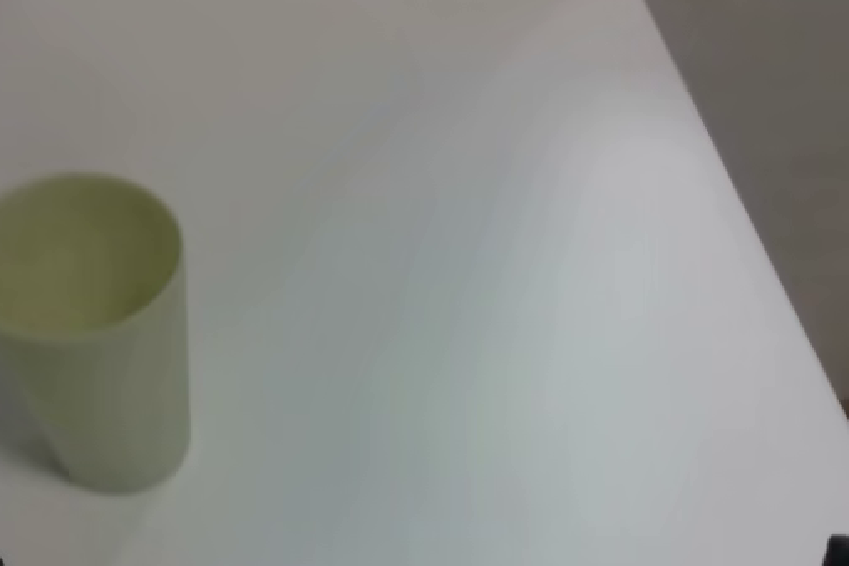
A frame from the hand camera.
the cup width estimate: 0.06 m.
